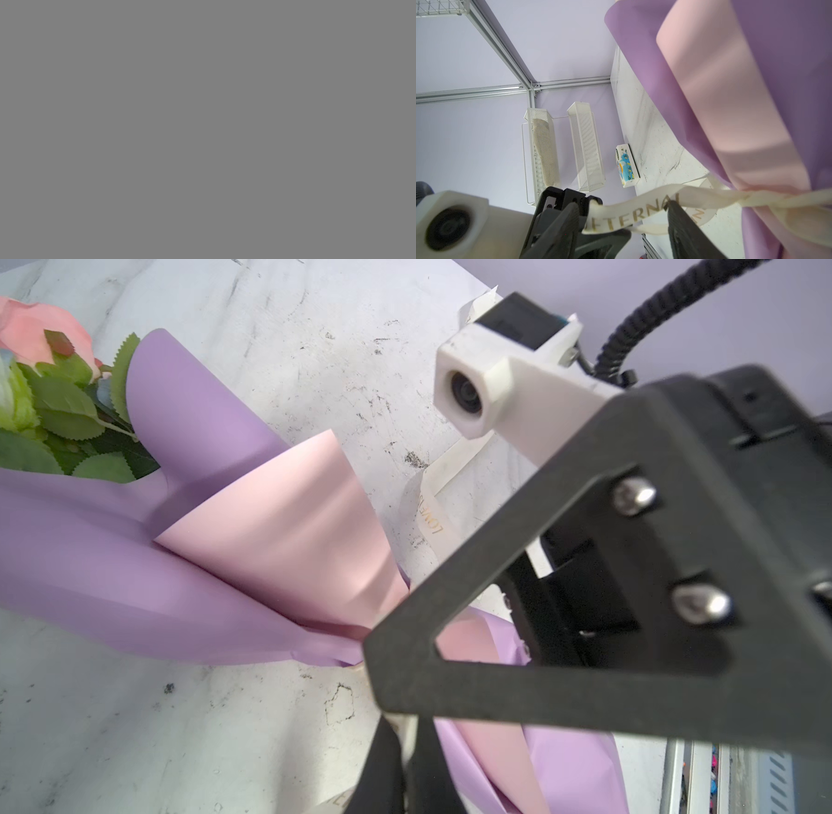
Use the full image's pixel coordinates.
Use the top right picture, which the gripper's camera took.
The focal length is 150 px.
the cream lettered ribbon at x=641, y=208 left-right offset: right 1.4 centimetres
